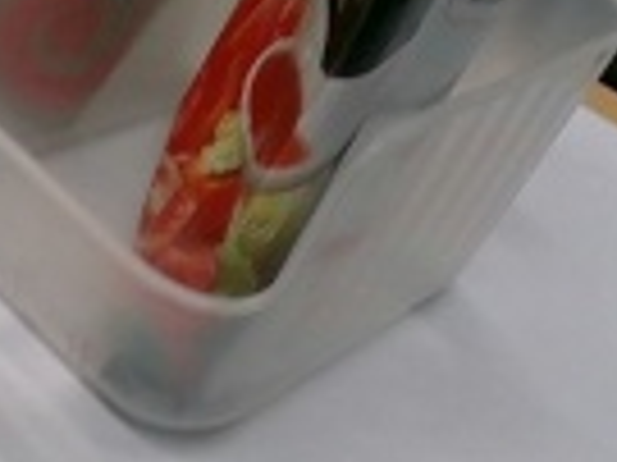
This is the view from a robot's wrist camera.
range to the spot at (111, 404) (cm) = 22.8
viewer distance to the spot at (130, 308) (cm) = 19.8
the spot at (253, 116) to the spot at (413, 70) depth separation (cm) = 3.5
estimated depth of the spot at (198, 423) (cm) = 21.9
